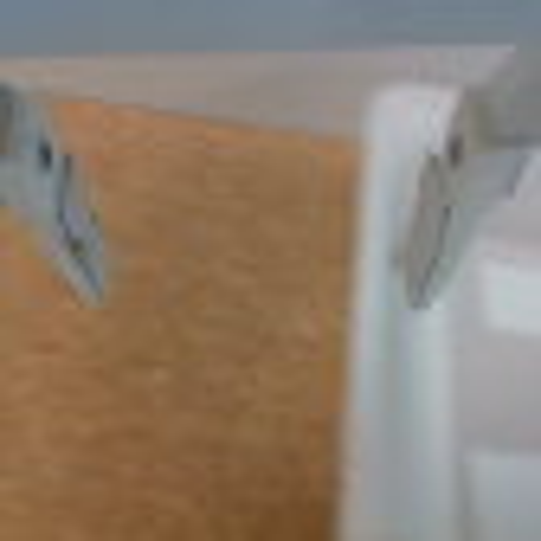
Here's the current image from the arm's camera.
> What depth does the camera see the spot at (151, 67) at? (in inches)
approximately 17.9 in
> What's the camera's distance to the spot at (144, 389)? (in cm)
approximately 37.0 cm
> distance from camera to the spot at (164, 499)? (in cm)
approximately 34.1 cm
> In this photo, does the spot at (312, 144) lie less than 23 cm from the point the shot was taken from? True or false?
false
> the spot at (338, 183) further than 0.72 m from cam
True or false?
false
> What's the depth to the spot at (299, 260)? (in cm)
approximately 42.7 cm
